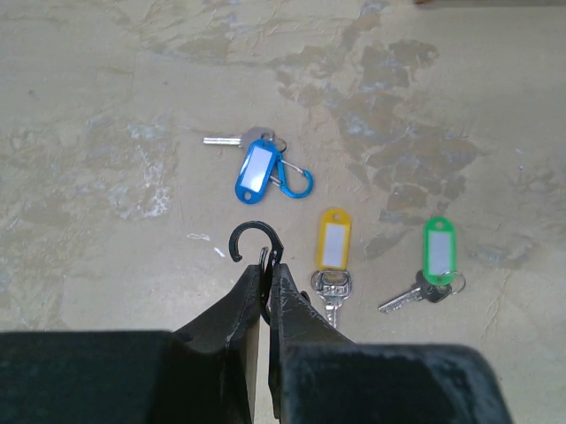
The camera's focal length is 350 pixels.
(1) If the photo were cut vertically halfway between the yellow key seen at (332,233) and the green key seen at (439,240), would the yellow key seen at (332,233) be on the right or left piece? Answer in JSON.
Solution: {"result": "left"}
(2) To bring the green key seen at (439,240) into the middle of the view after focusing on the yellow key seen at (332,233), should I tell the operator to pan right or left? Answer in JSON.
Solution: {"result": "right"}
